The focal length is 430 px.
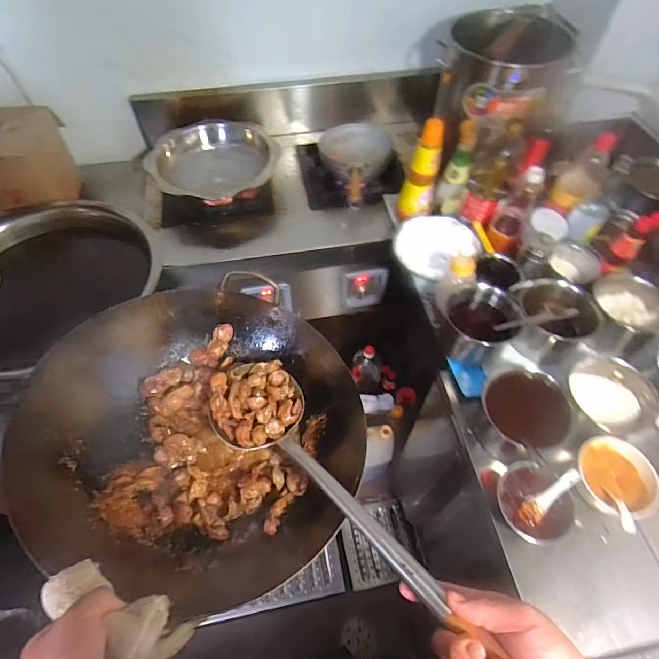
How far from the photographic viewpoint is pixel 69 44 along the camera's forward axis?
117.3cm

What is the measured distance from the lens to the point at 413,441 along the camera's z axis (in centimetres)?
132.0

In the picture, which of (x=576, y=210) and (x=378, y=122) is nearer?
(x=576, y=210)

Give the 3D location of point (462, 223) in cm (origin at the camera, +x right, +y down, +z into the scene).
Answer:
(35.1, -28.1, 113.3)

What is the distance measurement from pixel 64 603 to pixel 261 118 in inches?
56.69

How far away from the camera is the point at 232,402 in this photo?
59.5 cm

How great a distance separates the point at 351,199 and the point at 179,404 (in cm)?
65.0

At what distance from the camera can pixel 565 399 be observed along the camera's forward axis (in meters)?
0.769

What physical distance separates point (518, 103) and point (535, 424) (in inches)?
32.64

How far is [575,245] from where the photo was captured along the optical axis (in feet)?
3.332

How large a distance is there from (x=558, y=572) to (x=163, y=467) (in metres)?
0.647

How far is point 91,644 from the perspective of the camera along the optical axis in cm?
33.4

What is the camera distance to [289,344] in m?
0.691

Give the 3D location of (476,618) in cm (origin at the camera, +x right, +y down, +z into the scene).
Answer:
(12.0, 23.6, 35.0)

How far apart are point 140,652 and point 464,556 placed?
3.863 ft

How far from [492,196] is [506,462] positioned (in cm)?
62.2

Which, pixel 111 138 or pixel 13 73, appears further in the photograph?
pixel 111 138

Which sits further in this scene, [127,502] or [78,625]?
[127,502]

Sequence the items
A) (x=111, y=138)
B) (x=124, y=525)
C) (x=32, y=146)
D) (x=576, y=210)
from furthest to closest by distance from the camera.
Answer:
(x=111, y=138) → (x=32, y=146) → (x=576, y=210) → (x=124, y=525)

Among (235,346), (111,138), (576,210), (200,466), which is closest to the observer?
(200,466)

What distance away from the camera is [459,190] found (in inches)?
41.63

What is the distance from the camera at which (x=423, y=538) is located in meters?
1.434

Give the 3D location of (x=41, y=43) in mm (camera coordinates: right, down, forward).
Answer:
(-771, -766, 1146)
